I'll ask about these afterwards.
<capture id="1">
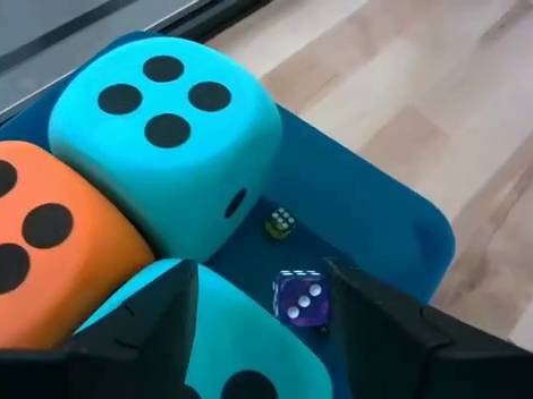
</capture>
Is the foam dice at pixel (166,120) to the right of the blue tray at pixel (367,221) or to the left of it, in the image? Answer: left
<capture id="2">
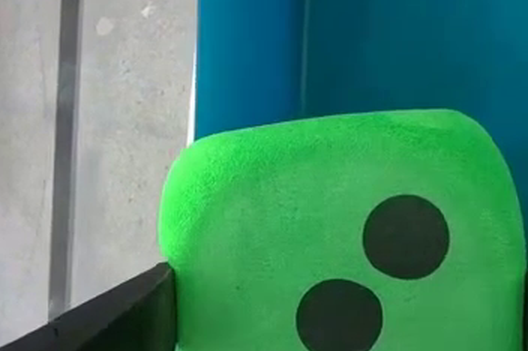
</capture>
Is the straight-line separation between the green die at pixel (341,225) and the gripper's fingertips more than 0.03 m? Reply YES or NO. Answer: NO
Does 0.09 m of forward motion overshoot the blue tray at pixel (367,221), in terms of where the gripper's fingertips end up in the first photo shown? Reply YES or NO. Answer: YES
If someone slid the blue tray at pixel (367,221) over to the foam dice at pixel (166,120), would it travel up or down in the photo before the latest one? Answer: up
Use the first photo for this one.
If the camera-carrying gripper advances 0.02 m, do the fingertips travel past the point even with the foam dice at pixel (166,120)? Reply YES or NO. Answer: NO
